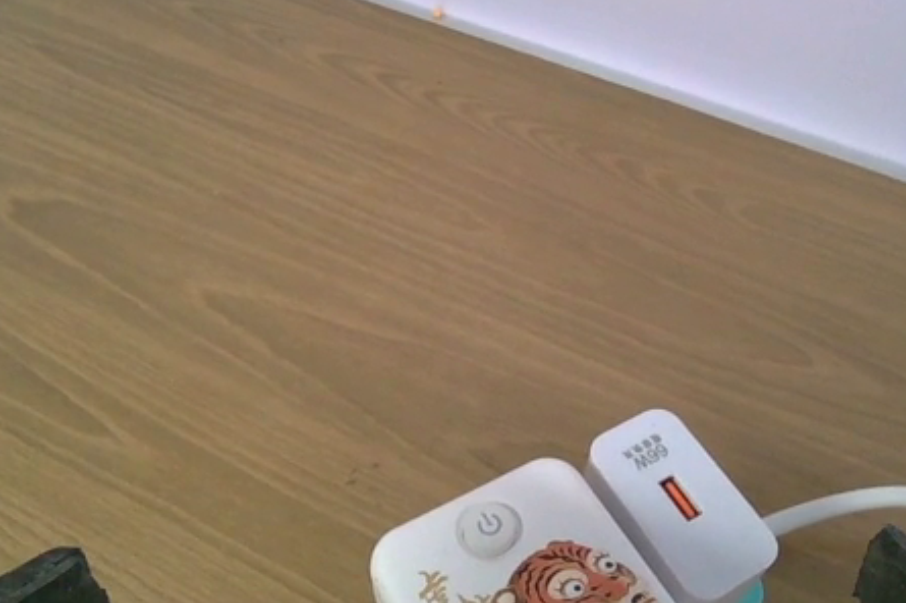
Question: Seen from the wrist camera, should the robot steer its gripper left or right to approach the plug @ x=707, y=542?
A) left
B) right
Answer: B

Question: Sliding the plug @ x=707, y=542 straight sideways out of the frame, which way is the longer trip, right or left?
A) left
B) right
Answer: A

